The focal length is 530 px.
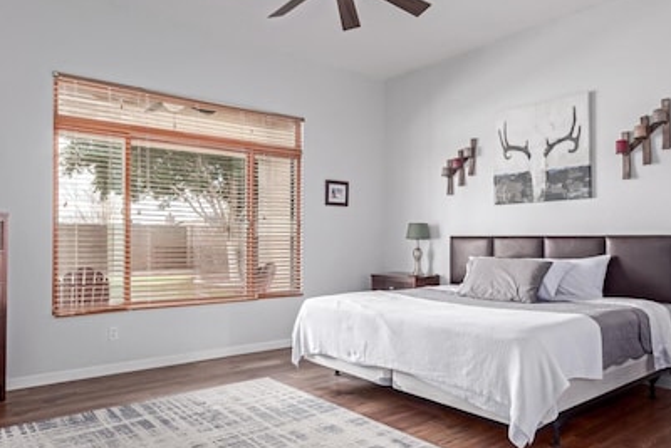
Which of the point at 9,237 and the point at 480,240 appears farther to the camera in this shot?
the point at 480,240

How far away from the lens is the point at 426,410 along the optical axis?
3527 mm

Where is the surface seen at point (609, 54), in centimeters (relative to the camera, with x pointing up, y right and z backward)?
(139, 224, -448)

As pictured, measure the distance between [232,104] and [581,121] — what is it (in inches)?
123

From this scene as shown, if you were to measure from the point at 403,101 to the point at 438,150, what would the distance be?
2.75 feet

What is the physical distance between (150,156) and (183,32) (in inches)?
46.5

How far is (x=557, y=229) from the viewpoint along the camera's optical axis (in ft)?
15.7

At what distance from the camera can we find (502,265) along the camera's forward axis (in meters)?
4.36

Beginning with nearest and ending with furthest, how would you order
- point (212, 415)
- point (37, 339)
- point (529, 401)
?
1. point (529, 401)
2. point (212, 415)
3. point (37, 339)

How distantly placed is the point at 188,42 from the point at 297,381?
3.14 metres

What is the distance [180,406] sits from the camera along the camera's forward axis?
346 cm

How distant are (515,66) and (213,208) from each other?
10.4 ft

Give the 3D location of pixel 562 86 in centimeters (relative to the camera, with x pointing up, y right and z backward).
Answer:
(121, 199, -478)

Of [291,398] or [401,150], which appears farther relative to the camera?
[401,150]

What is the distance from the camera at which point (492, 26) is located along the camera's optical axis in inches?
193

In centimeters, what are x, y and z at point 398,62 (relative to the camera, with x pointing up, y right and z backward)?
(177, 68, -588)

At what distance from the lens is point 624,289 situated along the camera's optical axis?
430cm

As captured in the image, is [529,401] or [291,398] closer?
[529,401]

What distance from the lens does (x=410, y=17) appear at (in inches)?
183

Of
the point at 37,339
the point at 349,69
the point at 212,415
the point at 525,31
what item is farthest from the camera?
the point at 349,69

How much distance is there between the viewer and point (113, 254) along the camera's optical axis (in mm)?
4350

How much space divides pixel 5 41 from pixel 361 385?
3716mm

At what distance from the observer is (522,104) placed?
5052 millimetres
